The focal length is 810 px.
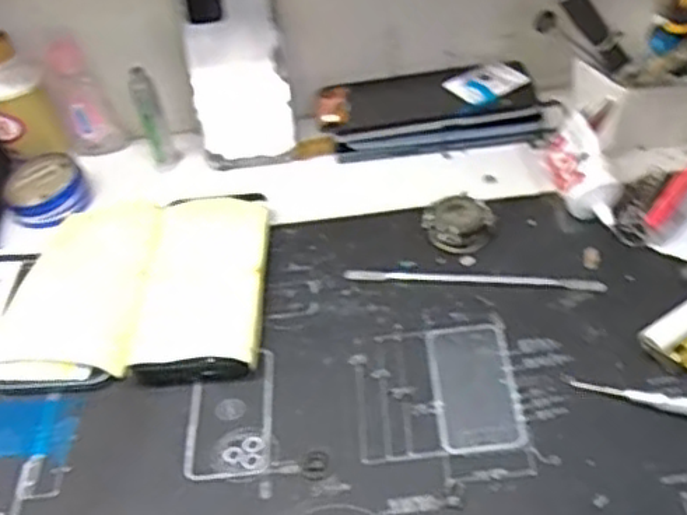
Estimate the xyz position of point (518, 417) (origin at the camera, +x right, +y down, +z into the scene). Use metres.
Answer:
(0.099, 0.090, 0.454)

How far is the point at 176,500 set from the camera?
0.445 m

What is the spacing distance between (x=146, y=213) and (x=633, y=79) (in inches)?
14.48

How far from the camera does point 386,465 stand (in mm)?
444

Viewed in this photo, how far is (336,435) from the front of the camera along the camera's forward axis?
1.513 ft

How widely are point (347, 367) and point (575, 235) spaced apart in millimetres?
187

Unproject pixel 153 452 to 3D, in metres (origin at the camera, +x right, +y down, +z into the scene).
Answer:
(-0.110, 0.112, 0.468)

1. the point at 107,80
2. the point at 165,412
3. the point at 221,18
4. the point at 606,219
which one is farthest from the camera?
the point at 107,80

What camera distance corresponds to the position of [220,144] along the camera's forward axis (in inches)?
25.76

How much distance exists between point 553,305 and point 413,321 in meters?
0.090

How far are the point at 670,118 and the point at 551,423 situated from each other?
27.5cm

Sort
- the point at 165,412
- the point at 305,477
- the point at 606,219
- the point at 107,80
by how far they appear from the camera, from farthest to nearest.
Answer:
the point at 107,80 → the point at 606,219 → the point at 165,412 → the point at 305,477

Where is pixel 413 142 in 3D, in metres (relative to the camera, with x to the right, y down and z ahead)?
(0.055, -0.091, 0.638)

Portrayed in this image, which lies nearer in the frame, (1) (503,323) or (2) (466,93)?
(1) (503,323)

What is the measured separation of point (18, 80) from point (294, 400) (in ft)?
1.134

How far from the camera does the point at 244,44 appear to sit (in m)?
0.619

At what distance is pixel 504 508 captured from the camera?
0.417 m

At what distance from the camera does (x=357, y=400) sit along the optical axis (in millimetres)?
478

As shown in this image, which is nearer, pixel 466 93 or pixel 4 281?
pixel 4 281

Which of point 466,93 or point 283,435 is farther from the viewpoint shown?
point 466,93

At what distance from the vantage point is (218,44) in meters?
0.619

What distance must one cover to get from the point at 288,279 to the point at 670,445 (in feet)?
0.865

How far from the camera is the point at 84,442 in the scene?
482 millimetres
